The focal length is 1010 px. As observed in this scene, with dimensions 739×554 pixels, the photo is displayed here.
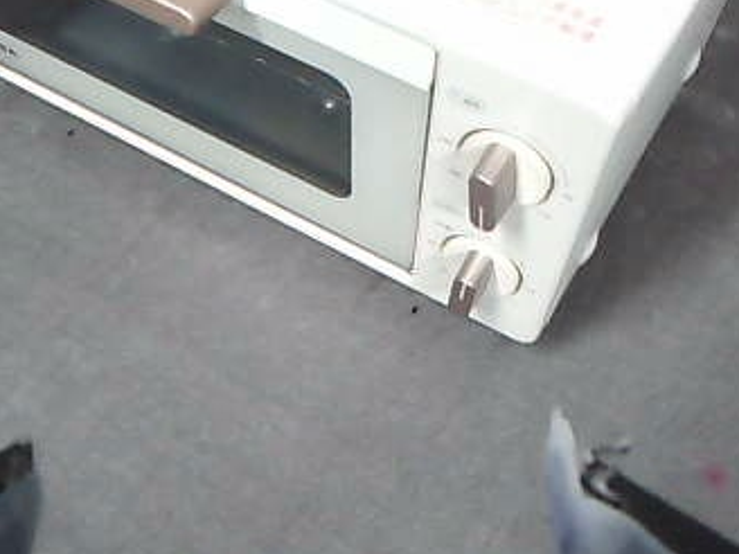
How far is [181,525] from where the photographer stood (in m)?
0.456

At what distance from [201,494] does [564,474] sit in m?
0.361

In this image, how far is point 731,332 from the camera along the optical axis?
51.2 centimetres

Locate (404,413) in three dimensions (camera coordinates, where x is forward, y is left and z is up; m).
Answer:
(0.487, -0.017, -0.065)

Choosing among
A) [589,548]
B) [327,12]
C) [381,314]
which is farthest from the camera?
[381,314]

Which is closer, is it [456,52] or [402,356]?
[456,52]

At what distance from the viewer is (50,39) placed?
0.487 m

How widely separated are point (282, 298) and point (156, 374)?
0.074 meters

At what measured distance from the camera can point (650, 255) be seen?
531mm

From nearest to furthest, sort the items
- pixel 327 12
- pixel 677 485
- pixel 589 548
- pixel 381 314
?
pixel 589 548, pixel 327 12, pixel 677 485, pixel 381 314

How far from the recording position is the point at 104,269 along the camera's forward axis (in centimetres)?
51.7

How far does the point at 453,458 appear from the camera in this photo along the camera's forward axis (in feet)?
1.566

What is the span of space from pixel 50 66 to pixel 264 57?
0.165 meters

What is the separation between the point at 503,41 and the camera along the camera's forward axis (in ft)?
1.079

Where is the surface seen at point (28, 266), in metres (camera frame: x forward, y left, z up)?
(0.515, 0.177, 0.005)

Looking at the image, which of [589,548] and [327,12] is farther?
[327,12]

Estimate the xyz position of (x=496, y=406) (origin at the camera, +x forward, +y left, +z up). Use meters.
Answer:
(0.490, -0.061, -0.062)

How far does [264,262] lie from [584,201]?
208mm

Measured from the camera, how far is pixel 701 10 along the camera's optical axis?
0.381 meters

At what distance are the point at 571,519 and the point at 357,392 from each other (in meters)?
0.370

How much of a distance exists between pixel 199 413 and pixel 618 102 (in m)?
0.256

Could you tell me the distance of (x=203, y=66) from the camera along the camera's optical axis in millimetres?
432

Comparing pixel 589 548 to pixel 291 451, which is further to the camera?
pixel 291 451
